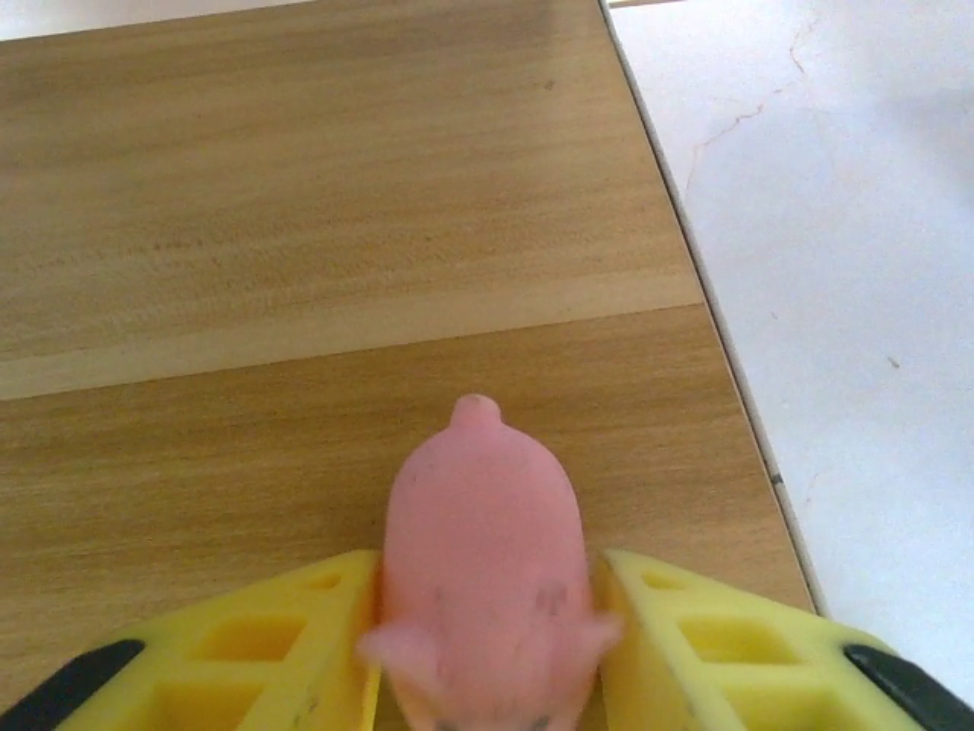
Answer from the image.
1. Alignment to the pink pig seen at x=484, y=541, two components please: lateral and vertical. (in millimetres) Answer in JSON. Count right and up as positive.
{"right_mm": -1, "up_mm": 17}
